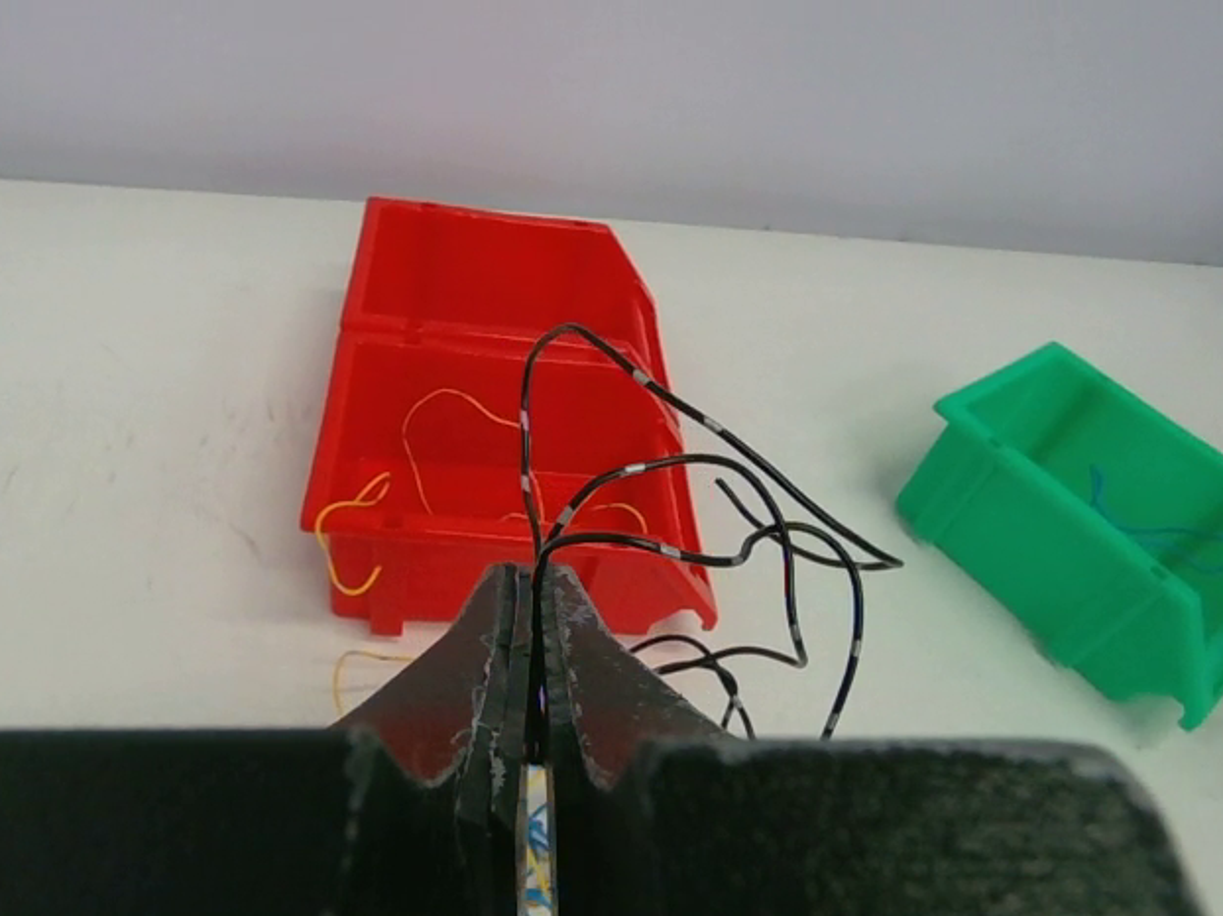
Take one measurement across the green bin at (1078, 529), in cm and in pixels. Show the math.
Physical size ≈ 13.6 cm
Edge pixels: (1033, 633), (1173, 424)
Size in the image = √((1173 - 1033)² + (633 - 424)²) = 252 px
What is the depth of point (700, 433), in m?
0.51
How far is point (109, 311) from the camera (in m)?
0.50
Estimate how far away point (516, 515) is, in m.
0.42
